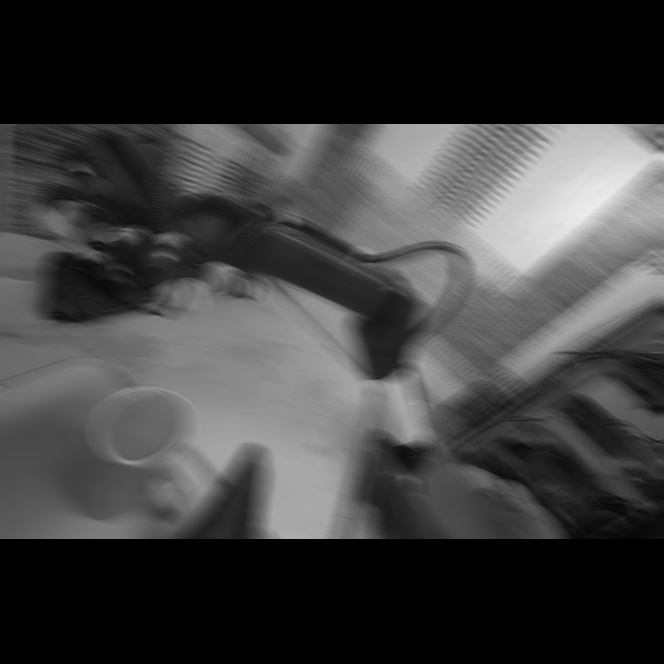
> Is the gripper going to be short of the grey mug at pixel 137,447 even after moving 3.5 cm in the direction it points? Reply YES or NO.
YES
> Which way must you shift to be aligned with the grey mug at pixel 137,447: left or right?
left
